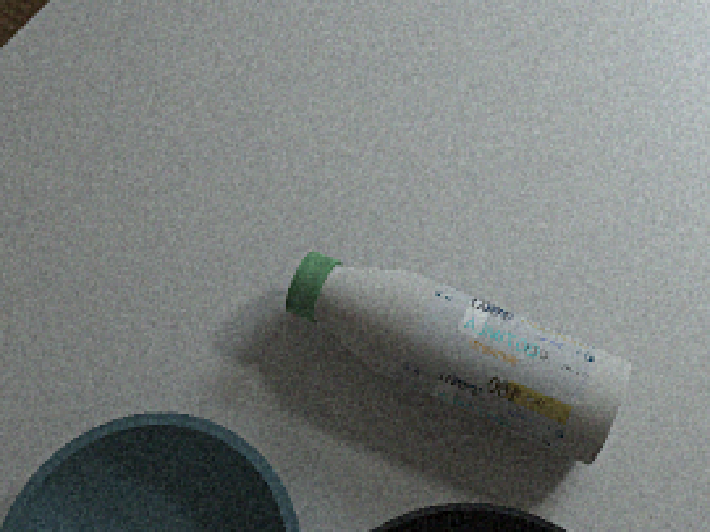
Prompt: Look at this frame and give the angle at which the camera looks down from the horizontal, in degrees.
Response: around 70°

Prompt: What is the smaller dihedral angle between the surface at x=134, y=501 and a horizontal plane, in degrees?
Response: around 0°

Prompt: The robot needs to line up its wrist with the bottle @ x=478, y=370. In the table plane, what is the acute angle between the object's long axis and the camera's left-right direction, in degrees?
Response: around 25°

